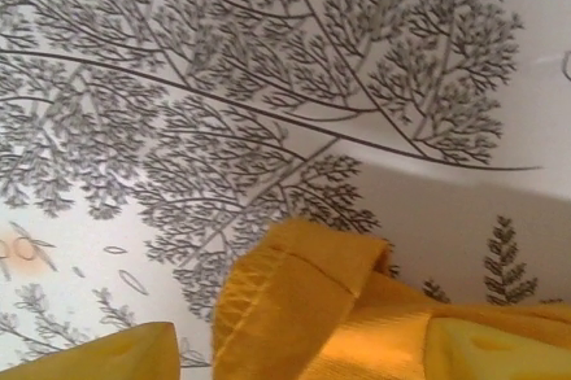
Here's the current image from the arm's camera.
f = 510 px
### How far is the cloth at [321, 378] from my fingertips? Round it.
Approx. 0.02 meters

